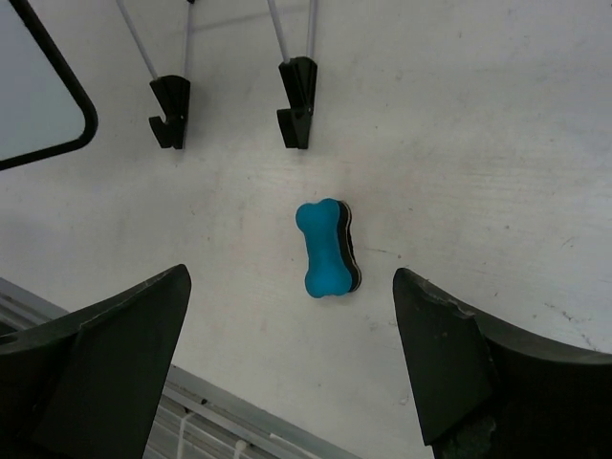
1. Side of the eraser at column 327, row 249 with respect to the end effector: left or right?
right
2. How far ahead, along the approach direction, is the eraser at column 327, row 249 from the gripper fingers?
about 8.5 centimeters
